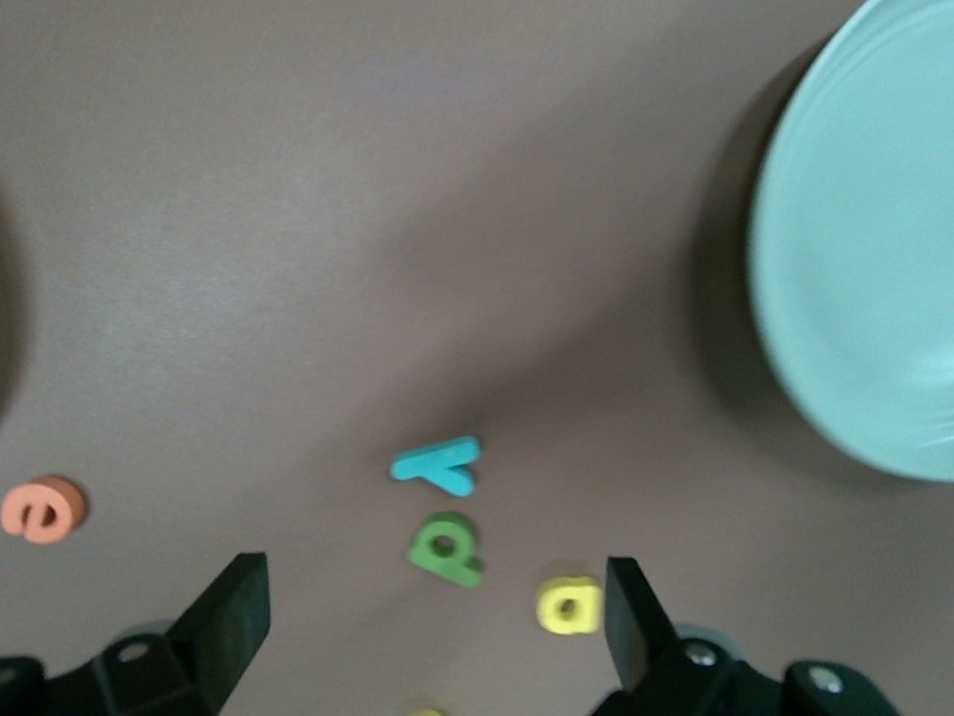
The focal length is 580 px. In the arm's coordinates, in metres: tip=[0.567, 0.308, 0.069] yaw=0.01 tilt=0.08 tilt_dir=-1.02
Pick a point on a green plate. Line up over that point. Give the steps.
Green plate: pixel (872, 252)
Spot straight below the gripper: (444, 472)
Gap right in the image: about 0.174 m
Gap up in the image: about 0.087 m
Image right, in the arm's axes = (cos(yaw), sin(yaw)) = (cos(0.01), sin(0.01)) = (1.000, 0.010)
Image up, in the arm's axes = (-sin(yaw), cos(yaw)) = (-0.010, 1.000)
Move = gap right * image right + gap up * image up = 0.174 * (1.000, 0.010) + 0.087 * (-0.010, 1.000) = (0.173, 0.089) m
Target = tip + move = (0.567, 0.308) + (0.173, 0.089) = (0.740, 0.397) m
Distance to move = sqrt(0.173^2 + 0.089^2) = 0.195 m
Lined up already (within 0.02 m)? 0.195 >= 0.02, so no
